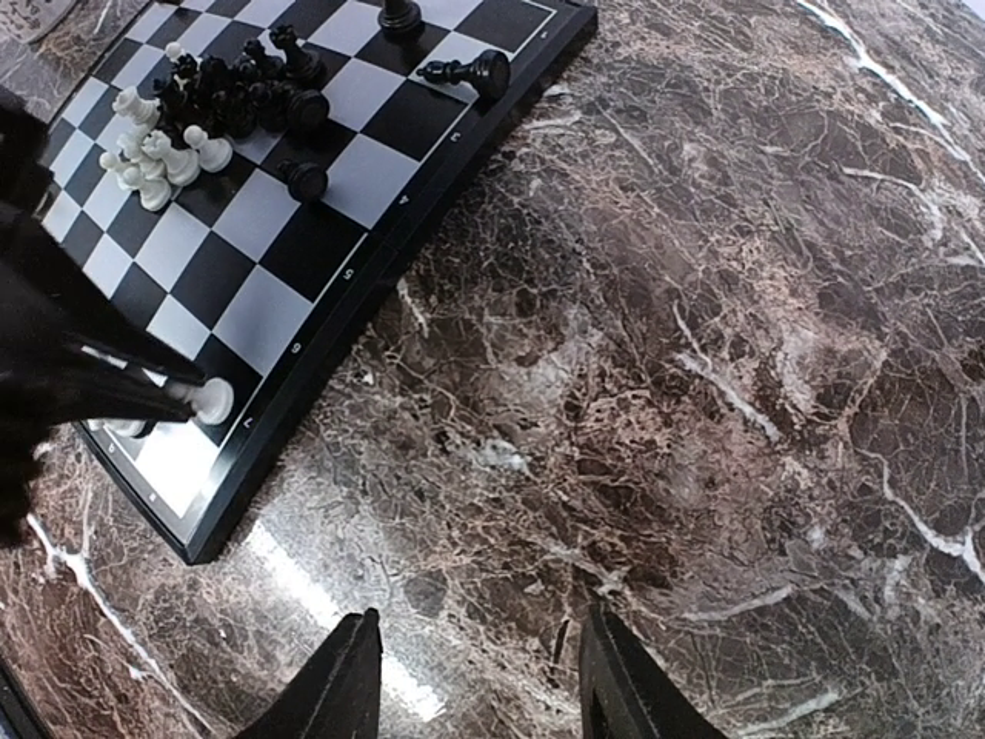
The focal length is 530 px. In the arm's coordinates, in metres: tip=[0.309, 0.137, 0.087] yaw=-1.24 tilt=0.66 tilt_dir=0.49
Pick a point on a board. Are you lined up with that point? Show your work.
Board: pixel (262, 284)
Where the gripper would land if lowered vertically: (509, 570)
Gap right in the picture ≈ -0.089 m
Gap up in the picture ≈ 0.100 m
Picture right, in the arm's axes = (cos(yaw), sin(yaw)) = (cos(-1.24), sin(-1.24)) = (0.325, -0.946)
Picture up, in the arm's axes = (-sin(yaw), cos(yaw)) = (0.946, 0.325)
Move = gap right × picture right + gap up × picture up = -0.089 × (0.325, -0.946) + 0.100 × (0.946, 0.325) = (0.066, 0.117) m
Goal = tip + move = (0.309, 0.137) + (0.066, 0.117) = (0.375, 0.254) m
Length of the move = √(0.066² + 0.117²) = 0.134 m
Lined up (within 0.02 m)? 0.134 ≥ 0.02, so no
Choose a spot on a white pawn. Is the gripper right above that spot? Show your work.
White pawn: pixel (213, 150)
Where the gripper would land if lowered vertically: (509, 570)
Gap right in the picture ≈ -0.119 m
Gap up in the picture ≈ 0.161 m
Picture right, in the arm's axes = (cos(yaw), sin(yaw)) = (cos(-1.24), sin(-1.24)) = (0.325, -0.946)
Picture up, in the arm's axes = (-sin(yaw), cos(yaw)) = (0.946, 0.325)
Move = gap right × picture right + gap up × picture up = -0.119 × (0.325, -0.946) + 0.161 × (0.946, 0.325) = (0.114, 0.165) m
Goal = tip + move = (0.309, 0.137) + (0.114, 0.165) = (0.423, 0.302) m
Length of the move = √(0.114² + 0.165²) = 0.201 m
Lined up (within 0.02 m)? 0.201 ≥ 0.02, so no
